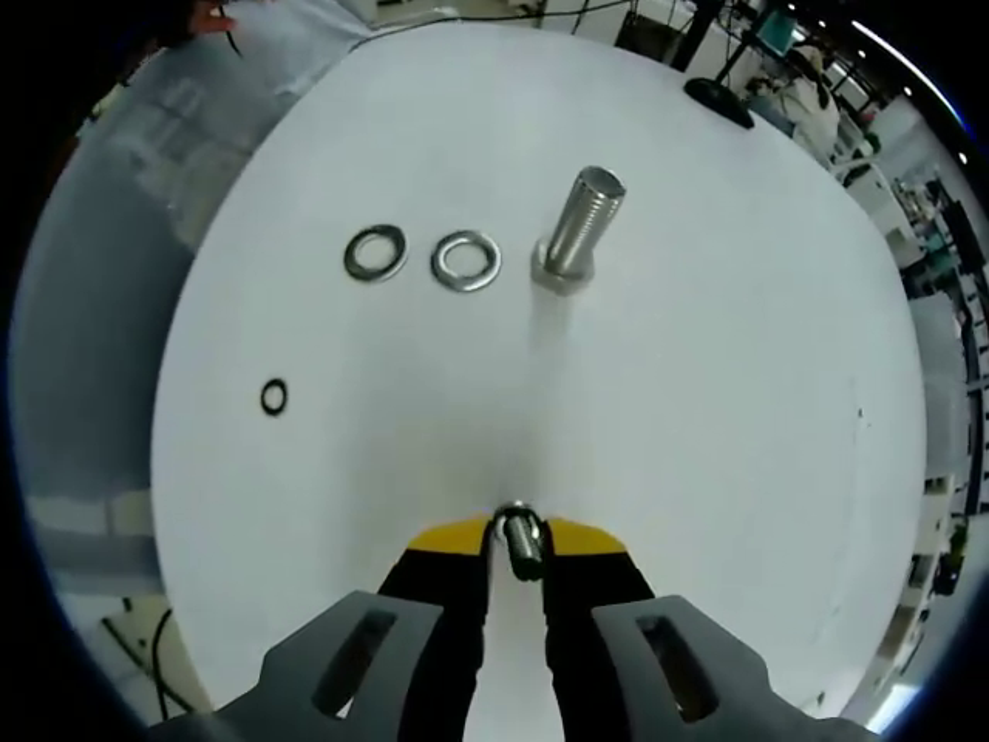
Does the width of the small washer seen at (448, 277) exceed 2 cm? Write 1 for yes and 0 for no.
1
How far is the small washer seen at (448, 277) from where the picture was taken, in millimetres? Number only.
155
